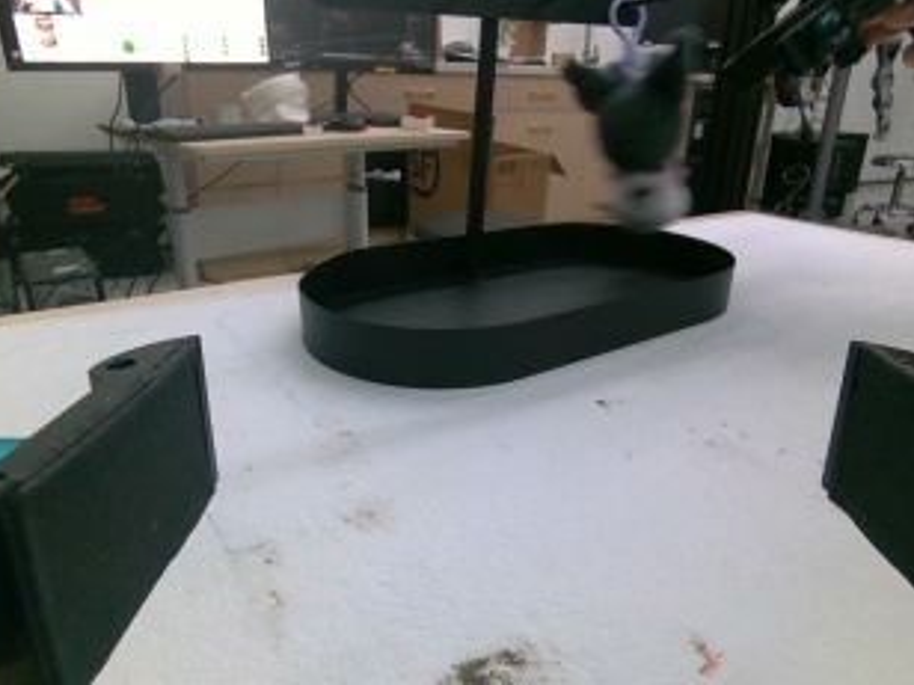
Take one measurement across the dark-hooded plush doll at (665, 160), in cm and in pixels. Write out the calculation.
Physical size ≈ 11.2 cm
Endpoints: (634, 60), (683, 215)
Size in pixels = sqrt((683 - 634)^2 + (215 - 60)^2) = 163 px
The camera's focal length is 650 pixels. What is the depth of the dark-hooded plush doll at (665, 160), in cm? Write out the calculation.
Distance = focal length * physical size / size in pixels = 650 * 11.2 / 163 = 44.7 cm
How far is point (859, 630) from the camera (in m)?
0.174
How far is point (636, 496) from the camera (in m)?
0.228
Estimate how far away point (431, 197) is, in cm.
258.2
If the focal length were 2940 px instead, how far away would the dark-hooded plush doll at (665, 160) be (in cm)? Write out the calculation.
Distance = focal length * physical size / size in pixels = 2940 * 11.2 / 163 = 202.0 cm
